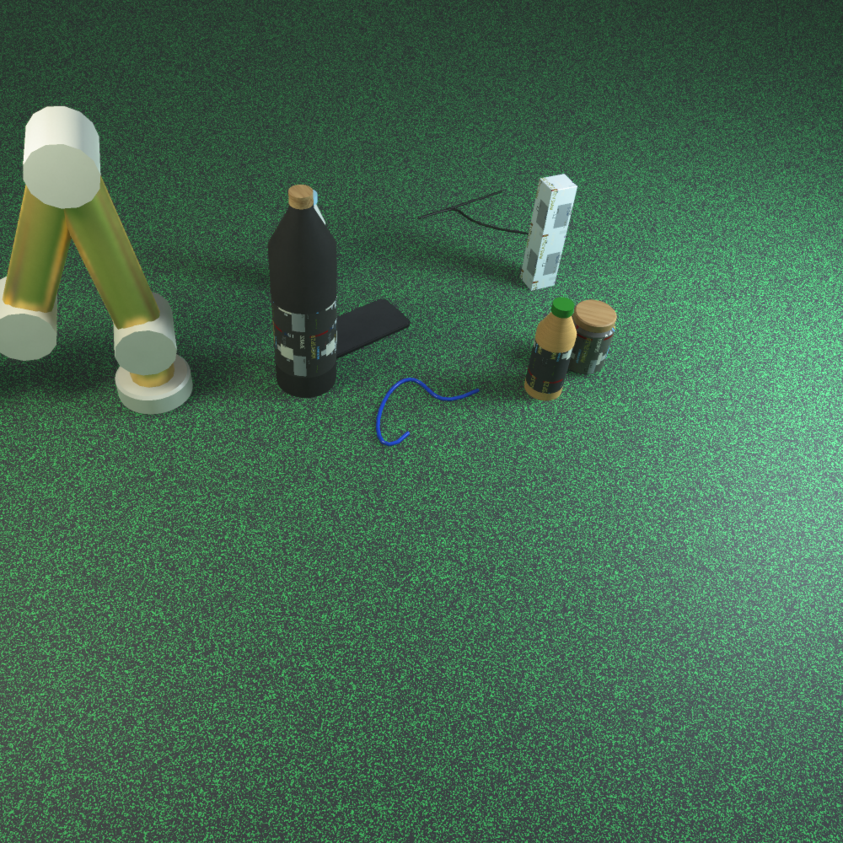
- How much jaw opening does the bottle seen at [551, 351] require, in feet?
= 0.2
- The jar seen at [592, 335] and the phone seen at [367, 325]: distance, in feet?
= 1.1
